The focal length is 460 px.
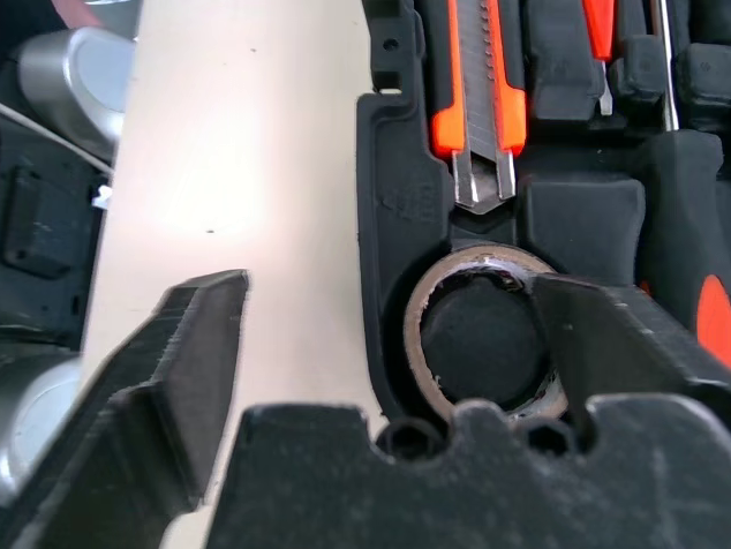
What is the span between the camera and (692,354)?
6.5cm

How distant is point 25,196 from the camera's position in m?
0.267

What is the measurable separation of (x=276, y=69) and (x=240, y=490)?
0.549 feet

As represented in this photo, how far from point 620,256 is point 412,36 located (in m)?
0.093

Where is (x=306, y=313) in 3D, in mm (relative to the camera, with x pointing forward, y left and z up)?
(152, 20, -13)

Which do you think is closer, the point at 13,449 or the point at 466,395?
the point at 466,395

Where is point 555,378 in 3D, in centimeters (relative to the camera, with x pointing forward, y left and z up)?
(12.5, -5.2, -2.8)

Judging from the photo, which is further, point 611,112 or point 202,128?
point 202,128

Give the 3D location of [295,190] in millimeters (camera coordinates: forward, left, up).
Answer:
(164, 25, 30)

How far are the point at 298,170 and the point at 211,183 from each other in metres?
0.032

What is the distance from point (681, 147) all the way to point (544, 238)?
0.050 meters

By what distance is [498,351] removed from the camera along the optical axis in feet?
0.430

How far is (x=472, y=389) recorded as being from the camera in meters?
0.129

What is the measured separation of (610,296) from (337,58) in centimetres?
14.3

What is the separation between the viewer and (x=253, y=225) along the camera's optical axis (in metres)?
0.161

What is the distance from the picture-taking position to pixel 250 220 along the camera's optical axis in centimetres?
16.1

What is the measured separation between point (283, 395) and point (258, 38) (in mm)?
138

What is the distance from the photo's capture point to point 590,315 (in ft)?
0.274

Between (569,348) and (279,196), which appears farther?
(279,196)

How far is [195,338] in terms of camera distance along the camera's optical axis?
7.2 cm

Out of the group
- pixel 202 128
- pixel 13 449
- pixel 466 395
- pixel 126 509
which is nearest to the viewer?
pixel 126 509

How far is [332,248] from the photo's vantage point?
6.22 inches

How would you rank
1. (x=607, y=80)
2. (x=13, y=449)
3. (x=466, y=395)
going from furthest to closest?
(x=13, y=449), (x=607, y=80), (x=466, y=395)
